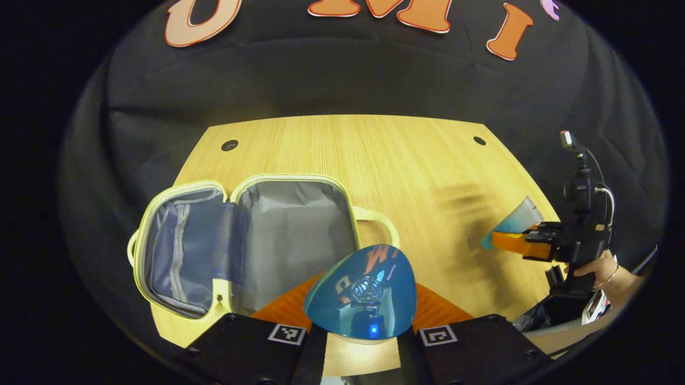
- is pixel 333,76 more distant from the lens than pixel 251,265
(Y/N)
- Y
- Compute the depth of pixel 252,151 in camera coordinates. Answer in a sentence.
- From where the picture was taken, pixel 252,151 is about 531 millimeters away.
- closer to camera: the small pale-yellow suitcase located at 254,235 or pixel 309,87? Answer in a sentence.
- Of the small pale-yellow suitcase located at 254,235 and pixel 309,87, nearest the camera position is the small pale-yellow suitcase located at 254,235.
